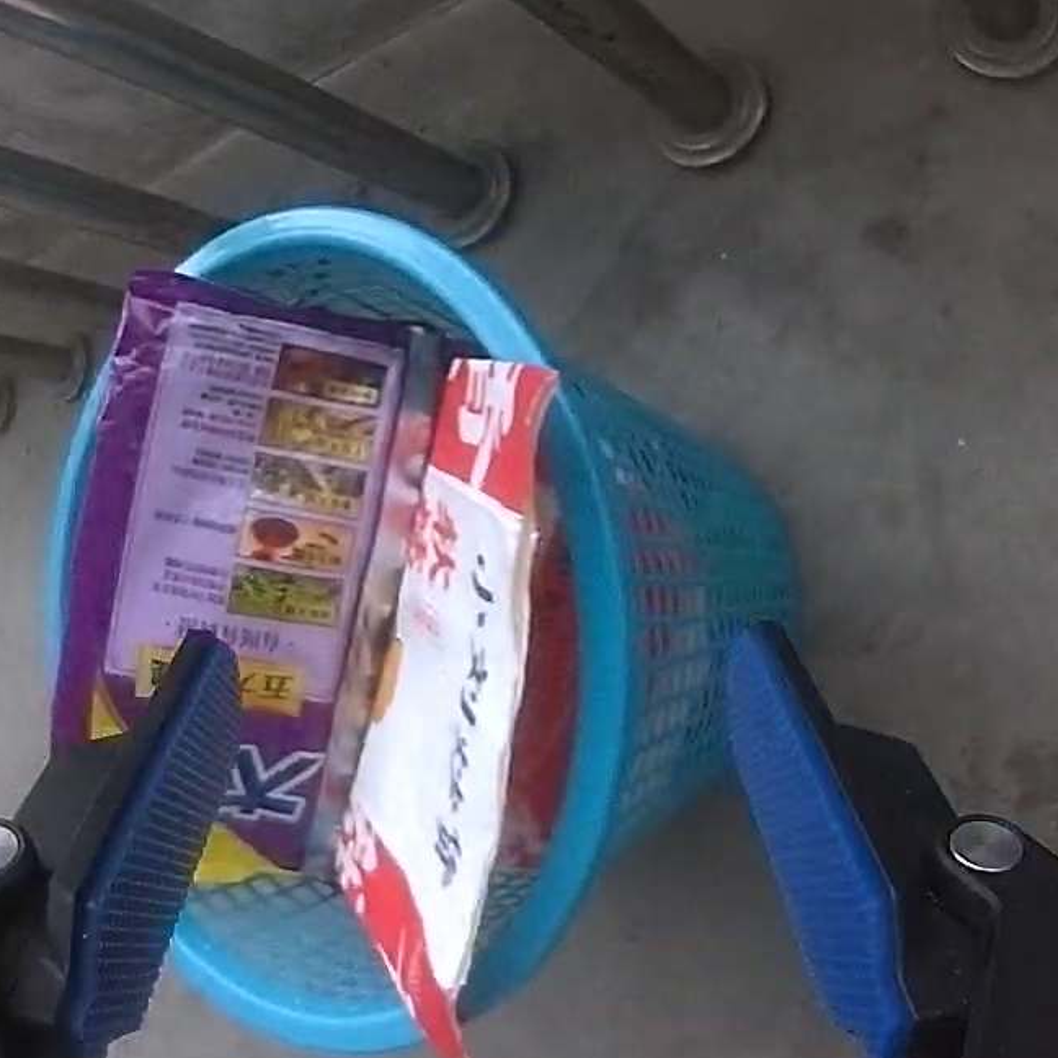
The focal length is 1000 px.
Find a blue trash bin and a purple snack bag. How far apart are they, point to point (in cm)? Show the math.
Blue trash bin: at (330, 1001), depth ≈ 25.8 cm
Purple snack bag: at (239, 448), depth ≈ 30.3 cm
Gap across the image ≈ 16.7 cm
Depth gap = 30.3 − 25.8 = 4.5 cm
Distance = √(gap across the image² + depth gap²) = √(16.7² + 4.5²) = 17.3 cm
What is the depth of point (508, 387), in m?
0.231
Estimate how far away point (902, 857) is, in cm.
7.5
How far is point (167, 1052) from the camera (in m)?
0.644
